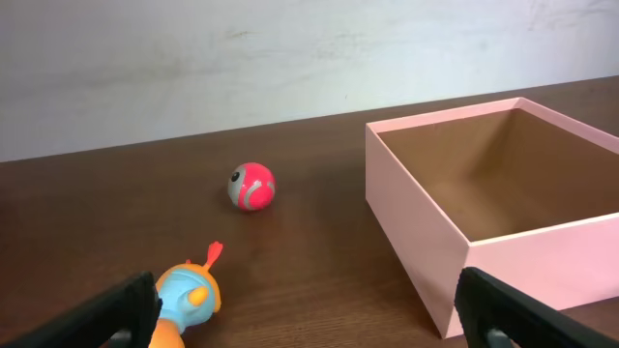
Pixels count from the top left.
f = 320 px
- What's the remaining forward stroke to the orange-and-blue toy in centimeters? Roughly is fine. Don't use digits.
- Ten centimetres
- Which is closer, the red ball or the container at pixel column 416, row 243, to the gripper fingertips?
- The container
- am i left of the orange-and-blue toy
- Nope
